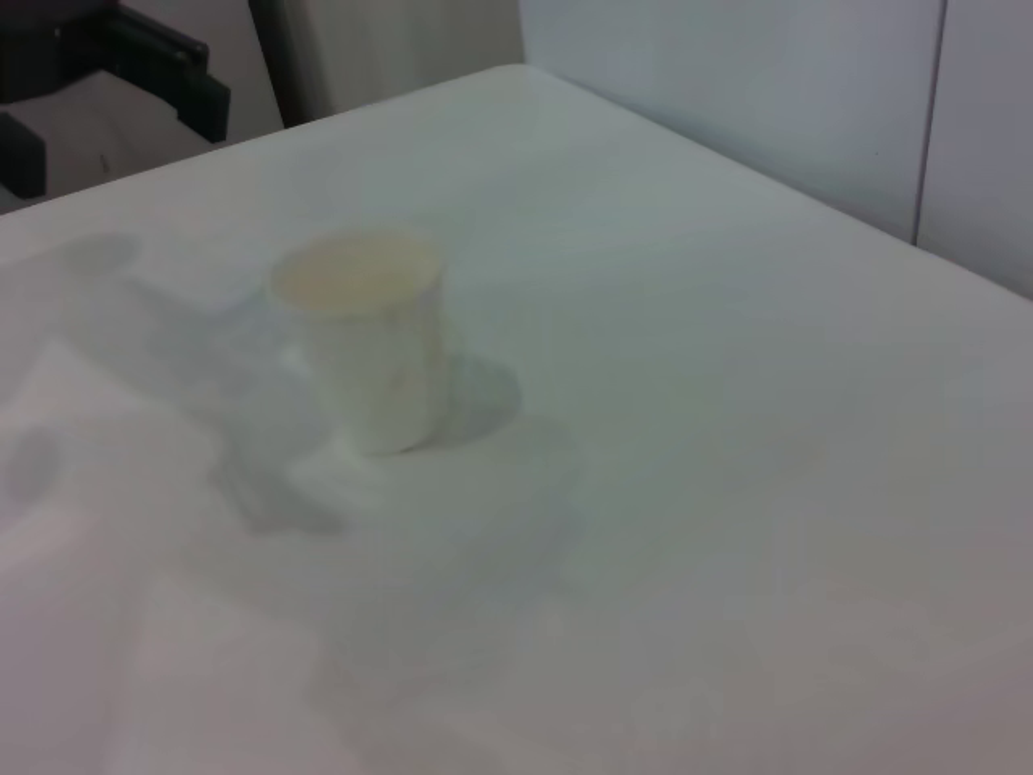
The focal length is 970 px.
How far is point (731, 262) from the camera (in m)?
0.544
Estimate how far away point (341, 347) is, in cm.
39.3
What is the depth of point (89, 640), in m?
0.372
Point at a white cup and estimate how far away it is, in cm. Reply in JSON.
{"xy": [389, 302], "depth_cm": 38.4}
